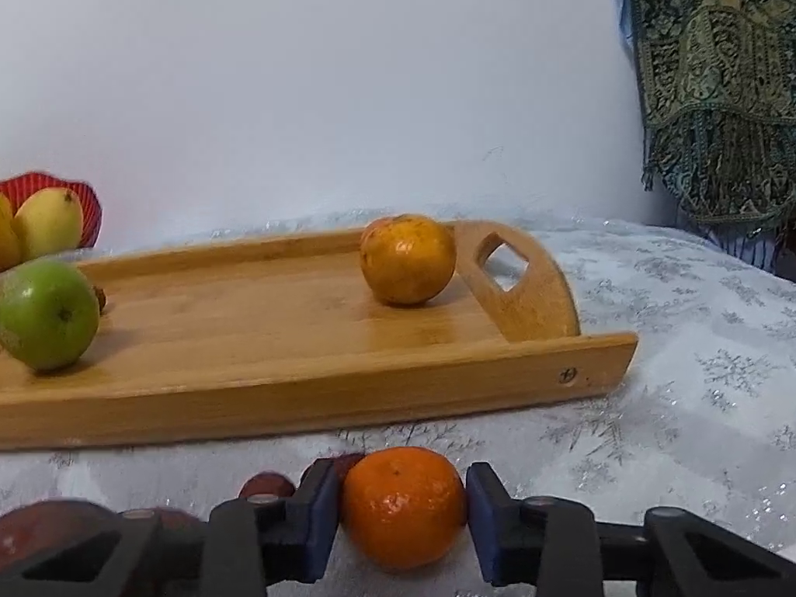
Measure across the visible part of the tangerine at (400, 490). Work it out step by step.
Real span ≈ 2.9 cm
Endpoints: (396, 448), (410, 569)
Span in pixels = √((410 − 396)² + (569 − 448)²) = 122 px
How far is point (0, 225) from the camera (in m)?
0.421
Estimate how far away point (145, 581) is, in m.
0.073
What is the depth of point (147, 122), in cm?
67.3
